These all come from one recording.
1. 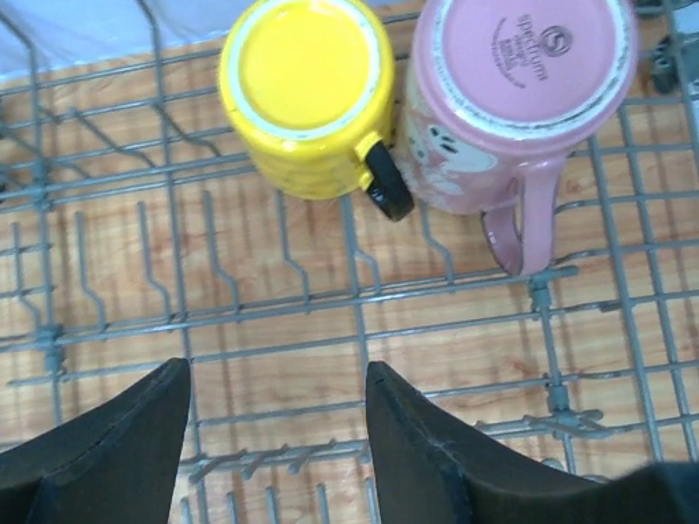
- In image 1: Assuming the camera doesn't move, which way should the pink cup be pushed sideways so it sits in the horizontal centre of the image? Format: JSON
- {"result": "left"}
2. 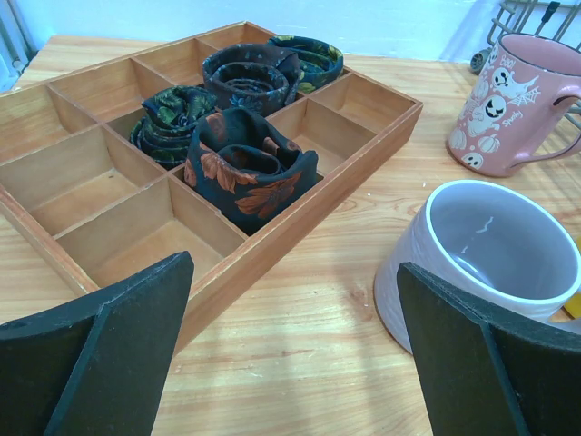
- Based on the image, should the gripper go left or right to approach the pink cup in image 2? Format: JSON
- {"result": "right"}
